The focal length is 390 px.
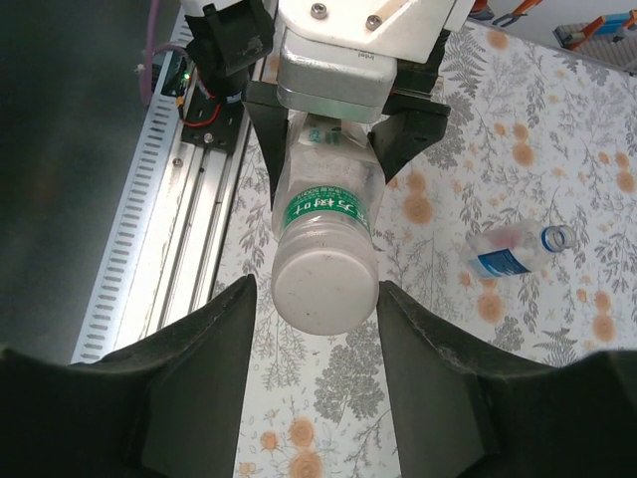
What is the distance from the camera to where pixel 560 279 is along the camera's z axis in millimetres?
592

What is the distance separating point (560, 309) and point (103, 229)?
0.641 meters

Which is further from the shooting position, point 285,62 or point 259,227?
point 259,227

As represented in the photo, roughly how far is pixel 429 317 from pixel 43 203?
508 mm

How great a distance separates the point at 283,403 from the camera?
46.5 centimetres

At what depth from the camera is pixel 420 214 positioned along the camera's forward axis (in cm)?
56.5

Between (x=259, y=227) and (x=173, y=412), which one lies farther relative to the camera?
(x=259, y=227)

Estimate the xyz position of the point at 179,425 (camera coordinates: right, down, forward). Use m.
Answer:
(-0.025, 0.033, 0.069)

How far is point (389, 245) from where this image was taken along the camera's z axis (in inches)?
21.38

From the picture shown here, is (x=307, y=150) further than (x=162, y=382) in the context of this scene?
Yes

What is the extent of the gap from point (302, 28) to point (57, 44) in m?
0.537

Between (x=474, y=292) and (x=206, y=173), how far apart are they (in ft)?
1.325

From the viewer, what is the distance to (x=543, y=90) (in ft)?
2.218

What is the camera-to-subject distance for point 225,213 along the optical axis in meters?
0.504

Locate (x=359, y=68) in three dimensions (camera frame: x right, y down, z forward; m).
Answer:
(0.013, -0.058, 0.133)

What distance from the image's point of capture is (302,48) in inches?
5.25

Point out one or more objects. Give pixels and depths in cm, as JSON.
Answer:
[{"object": "white cap", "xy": [324, 291], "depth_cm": 13.8}, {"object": "uncapped blue-label bottle", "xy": [513, 254], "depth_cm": 45.3}]

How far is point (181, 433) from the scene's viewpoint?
0.070 m
